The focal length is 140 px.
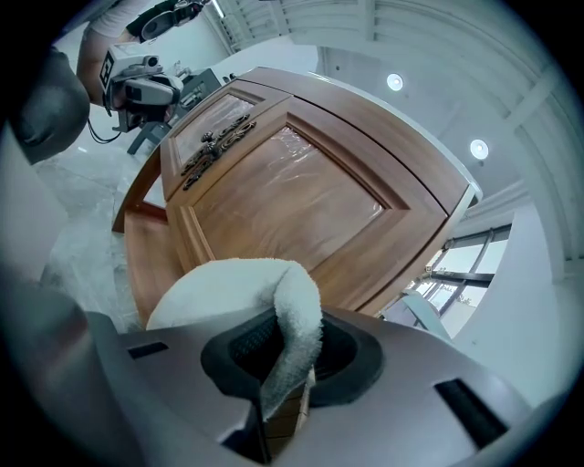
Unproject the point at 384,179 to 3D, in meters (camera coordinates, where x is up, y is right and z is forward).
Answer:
(0.055, 0.089, 0.117)

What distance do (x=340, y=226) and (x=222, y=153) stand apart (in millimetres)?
185

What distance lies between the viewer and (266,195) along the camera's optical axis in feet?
0.48

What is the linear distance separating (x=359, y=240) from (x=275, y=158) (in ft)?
0.44

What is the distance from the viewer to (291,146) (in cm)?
15.3

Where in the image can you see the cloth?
(299, 315)

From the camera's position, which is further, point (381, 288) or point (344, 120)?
point (344, 120)

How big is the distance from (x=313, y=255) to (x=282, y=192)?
0.07m

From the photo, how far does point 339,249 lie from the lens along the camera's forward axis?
0.378 feet

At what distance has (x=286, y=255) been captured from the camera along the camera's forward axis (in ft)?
0.42

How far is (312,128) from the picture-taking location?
0.14 metres

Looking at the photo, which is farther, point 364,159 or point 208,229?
point 208,229

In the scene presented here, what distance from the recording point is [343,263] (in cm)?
11.2

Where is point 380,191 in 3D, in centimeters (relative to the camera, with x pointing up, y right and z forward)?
(4.2, 8.4, 11.8)

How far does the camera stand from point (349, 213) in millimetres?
124

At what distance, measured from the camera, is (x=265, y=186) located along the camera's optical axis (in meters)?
0.15

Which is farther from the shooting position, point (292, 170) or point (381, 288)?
point (292, 170)

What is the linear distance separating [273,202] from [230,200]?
5.7cm
